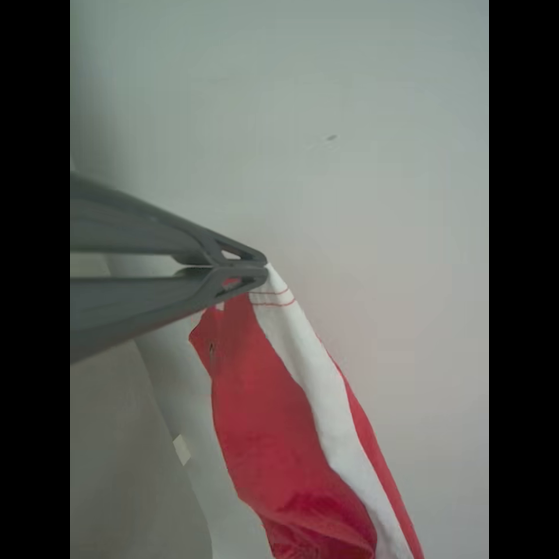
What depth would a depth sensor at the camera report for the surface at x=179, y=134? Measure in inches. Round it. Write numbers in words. Thirteen inches.
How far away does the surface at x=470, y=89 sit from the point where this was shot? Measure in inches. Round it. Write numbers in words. Nine inches.
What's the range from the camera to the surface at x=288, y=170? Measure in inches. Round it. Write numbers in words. Eleven inches.
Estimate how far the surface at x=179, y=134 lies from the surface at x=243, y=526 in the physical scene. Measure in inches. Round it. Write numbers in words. Twenty-eight inches.
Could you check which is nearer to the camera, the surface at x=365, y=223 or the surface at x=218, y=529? The surface at x=365, y=223.
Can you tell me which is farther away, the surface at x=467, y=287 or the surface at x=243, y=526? The surface at x=243, y=526.
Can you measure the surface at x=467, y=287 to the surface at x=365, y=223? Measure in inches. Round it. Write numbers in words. Four inches.
